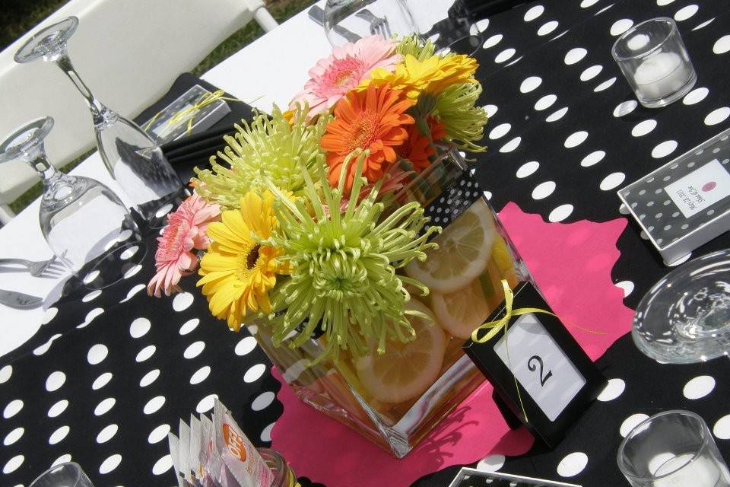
Find out if the lemon slice at column 404, row 362 is farther than 18 inches from the camera
=> Yep
The place card at column 537, row 369: more than 20 inches from the lens or not?
=> Yep
Work out how far the square glass vase at column 435, row 350 is from the camera's viewpoint.
=> Approx. 30.5 inches
Work out how far the yellow ribbon bow at column 503, row 326 is from the camera's viewpoint.
=> Approx. 29.1 inches
Give the 3D distance separating the square glass vase at column 435, row 350 and the lemon slice at column 404, row 362.
=> Approx. 0.8 inches
How far into the scene is the drinking glass at column 112, row 129, counting from the camera?
=> Approx. 44.0 inches
How far does the camera sit from the surface at column 65, row 110?
=> Approx. 56.9 inches
